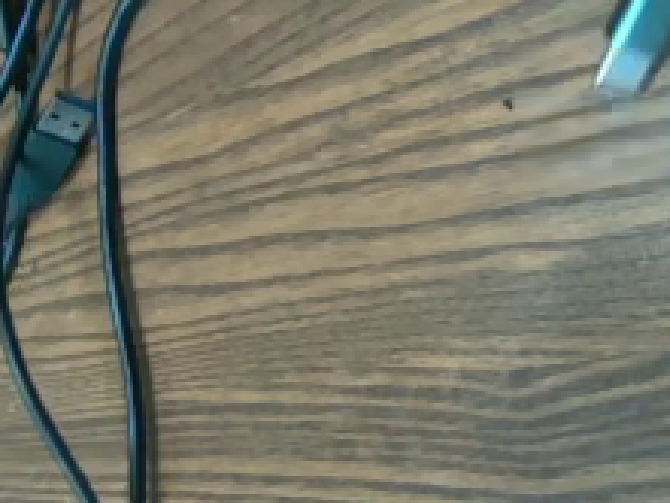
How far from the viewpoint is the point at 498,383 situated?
18.9cm

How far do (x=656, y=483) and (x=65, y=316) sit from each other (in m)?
0.182

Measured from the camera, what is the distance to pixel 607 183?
0.560 feet

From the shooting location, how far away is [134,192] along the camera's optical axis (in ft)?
0.867

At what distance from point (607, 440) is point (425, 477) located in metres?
0.042

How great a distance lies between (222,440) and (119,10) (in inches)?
4.55

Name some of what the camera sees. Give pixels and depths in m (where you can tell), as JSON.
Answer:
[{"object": "cables", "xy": [107, 225]}, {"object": "silver plug", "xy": [662, 1], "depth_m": 0.157}]

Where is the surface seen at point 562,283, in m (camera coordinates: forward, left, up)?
(0.178, -0.041, -0.005)

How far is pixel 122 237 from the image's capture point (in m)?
0.270

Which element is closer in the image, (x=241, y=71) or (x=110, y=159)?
(x=241, y=71)

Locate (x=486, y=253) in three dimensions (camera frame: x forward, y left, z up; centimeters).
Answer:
(18.9, -2.9, 0.0)

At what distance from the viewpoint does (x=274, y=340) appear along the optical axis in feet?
0.758

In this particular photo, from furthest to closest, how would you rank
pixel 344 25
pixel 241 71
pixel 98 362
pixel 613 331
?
pixel 98 362, pixel 241 71, pixel 344 25, pixel 613 331

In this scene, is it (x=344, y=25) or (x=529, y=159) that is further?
(x=344, y=25)

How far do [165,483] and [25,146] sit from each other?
0.355 ft

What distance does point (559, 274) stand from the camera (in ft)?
0.586

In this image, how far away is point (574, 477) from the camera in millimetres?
180

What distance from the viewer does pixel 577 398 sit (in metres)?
0.178
